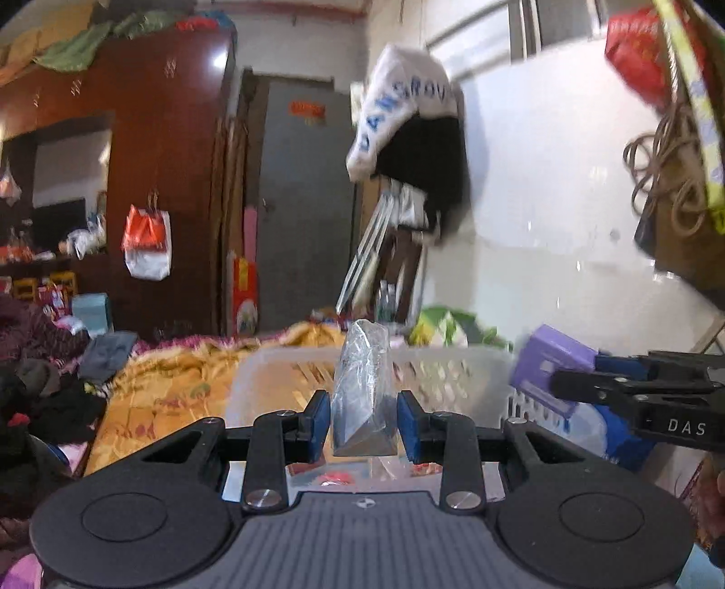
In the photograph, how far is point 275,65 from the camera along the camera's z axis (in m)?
2.11

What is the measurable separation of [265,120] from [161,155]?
81.9cm

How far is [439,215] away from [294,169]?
1.49m

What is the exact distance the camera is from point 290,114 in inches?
84.42

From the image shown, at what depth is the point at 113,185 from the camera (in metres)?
1.63

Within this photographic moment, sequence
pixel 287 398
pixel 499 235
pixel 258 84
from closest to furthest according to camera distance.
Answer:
pixel 287 398
pixel 499 235
pixel 258 84

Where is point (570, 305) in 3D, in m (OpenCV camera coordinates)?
(0.564, -0.045, 0.795)

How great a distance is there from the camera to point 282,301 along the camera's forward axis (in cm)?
256.6

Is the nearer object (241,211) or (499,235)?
(499,235)

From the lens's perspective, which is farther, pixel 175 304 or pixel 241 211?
pixel 241 211

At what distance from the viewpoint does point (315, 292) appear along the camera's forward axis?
2632mm

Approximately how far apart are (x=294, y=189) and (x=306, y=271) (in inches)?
25.21

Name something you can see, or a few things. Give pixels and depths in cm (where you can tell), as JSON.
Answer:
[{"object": "clear plastic packet", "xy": [363, 390]}, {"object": "orange notice", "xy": [308, 111], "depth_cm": 218.2}, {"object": "white slotted basket", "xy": [281, 376], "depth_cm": 31.3}]

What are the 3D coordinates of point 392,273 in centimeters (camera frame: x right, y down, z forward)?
(15.3, -25.1, 172.9)

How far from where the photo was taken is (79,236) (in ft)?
5.46

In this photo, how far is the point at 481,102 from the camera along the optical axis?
1038 millimetres

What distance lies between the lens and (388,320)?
63.21 inches

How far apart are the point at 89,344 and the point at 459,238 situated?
5.028 ft
